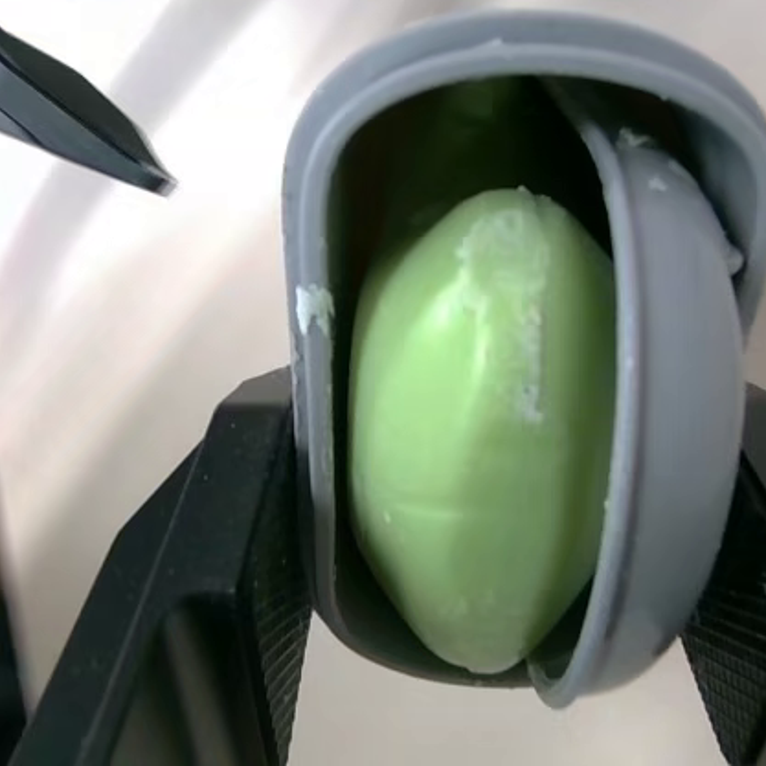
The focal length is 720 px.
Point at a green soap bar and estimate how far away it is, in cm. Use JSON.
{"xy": [484, 353], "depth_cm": 5.5}
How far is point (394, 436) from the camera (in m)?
0.06
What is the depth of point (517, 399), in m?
0.06
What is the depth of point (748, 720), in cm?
6.4
